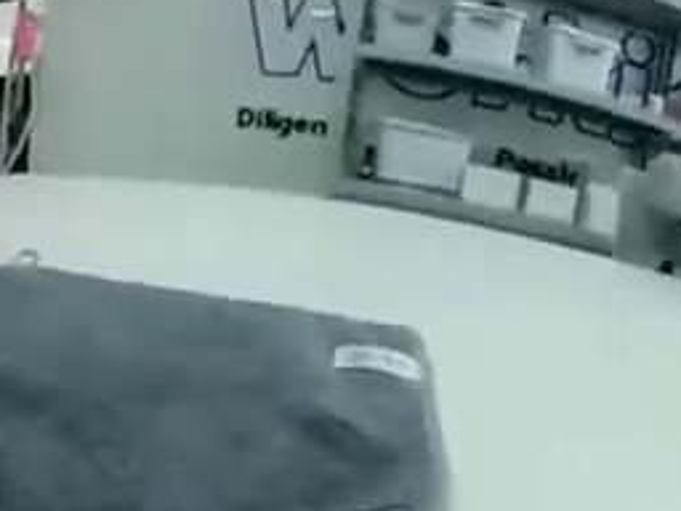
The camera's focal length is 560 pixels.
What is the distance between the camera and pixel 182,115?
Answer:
roughly 2809 millimetres
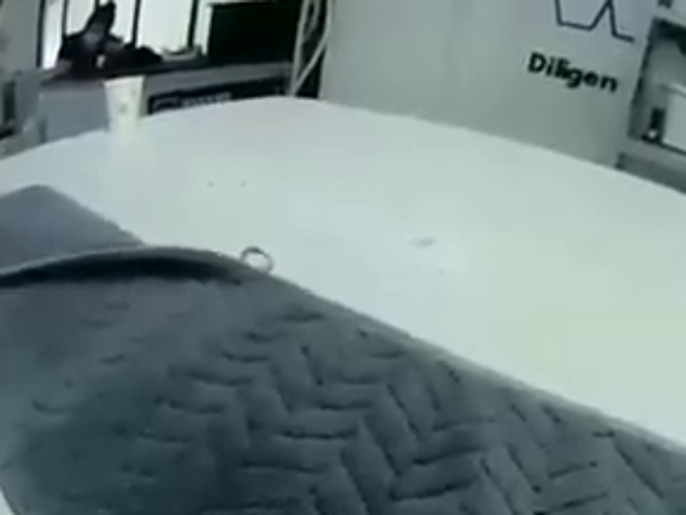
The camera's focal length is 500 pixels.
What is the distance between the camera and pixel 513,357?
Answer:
roughly 250 millimetres
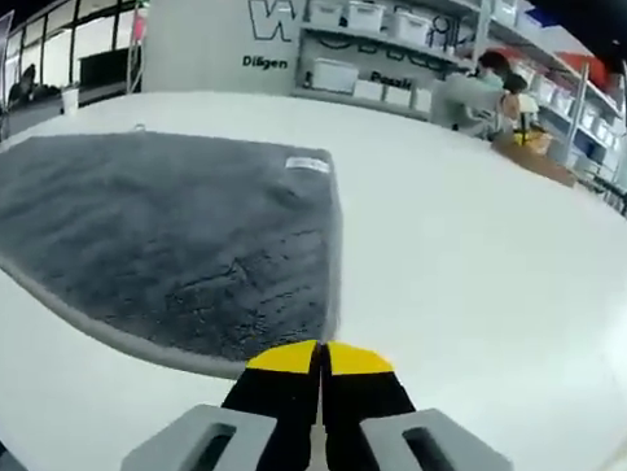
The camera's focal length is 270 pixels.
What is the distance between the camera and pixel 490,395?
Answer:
roughly 108 millimetres
